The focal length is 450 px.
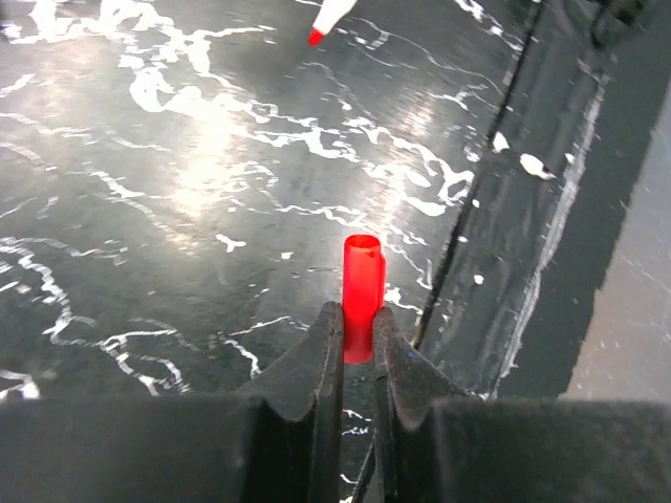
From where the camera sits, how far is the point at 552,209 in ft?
1.035

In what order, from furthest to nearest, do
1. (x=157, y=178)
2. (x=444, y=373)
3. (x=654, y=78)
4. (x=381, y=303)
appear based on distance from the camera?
(x=654, y=78), (x=444, y=373), (x=157, y=178), (x=381, y=303)

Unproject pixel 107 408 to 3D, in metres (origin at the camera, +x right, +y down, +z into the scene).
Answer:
(-0.017, 0.012, 0.034)

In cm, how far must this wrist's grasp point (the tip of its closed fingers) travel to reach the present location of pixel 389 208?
15.7

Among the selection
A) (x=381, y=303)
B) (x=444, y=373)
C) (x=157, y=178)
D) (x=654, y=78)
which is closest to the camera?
(x=381, y=303)

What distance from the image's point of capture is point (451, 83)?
0.989ft

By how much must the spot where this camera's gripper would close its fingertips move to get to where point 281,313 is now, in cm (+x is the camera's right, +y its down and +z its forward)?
(-4.1, 2.0, 13.7)

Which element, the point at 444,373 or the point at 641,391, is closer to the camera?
the point at 444,373

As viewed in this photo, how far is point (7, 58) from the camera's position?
0.261 m

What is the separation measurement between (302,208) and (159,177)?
85 millimetres

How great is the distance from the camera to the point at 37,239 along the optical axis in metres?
0.265

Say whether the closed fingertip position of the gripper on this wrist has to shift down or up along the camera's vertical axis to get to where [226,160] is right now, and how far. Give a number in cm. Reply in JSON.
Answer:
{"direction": "up", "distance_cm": 7.4}

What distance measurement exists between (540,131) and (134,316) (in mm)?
294

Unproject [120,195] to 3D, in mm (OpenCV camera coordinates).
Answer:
(-125, -33, 271)

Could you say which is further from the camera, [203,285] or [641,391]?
[641,391]

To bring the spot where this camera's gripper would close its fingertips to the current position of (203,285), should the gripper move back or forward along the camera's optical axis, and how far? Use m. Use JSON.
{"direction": "forward", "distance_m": 0.130}

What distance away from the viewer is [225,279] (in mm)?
281

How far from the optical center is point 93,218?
26.9 cm

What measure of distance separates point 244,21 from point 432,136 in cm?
13.7

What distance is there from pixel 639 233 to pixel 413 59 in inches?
8.37

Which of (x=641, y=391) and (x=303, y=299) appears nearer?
(x=303, y=299)

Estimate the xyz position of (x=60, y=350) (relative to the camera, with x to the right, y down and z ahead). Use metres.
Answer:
(-0.157, 0.057, 0.267)

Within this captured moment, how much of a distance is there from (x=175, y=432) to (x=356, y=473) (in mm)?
297

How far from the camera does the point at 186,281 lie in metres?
0.277

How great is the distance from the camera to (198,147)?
0.910 ft

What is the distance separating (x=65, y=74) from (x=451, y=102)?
23.4 cm

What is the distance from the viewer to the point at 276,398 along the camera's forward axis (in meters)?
0.074
